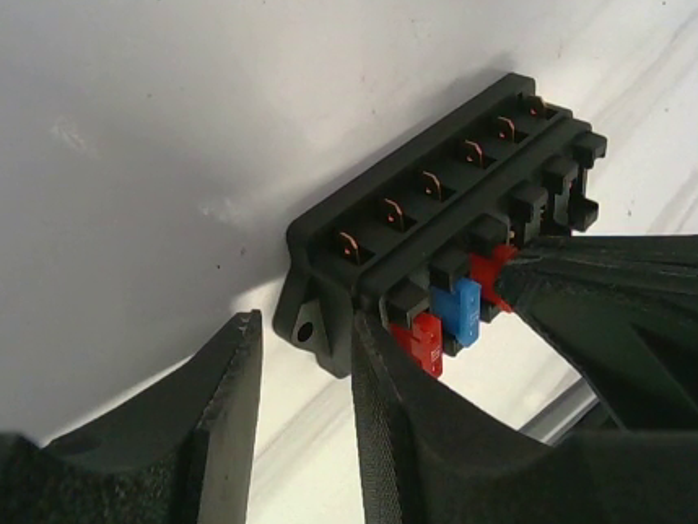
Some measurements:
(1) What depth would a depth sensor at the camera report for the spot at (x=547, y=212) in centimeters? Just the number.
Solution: 17.1
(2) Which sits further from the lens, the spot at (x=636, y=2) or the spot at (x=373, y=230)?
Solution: spot at (x=636, y=2)
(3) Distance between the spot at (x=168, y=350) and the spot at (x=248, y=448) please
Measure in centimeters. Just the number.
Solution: 2.6
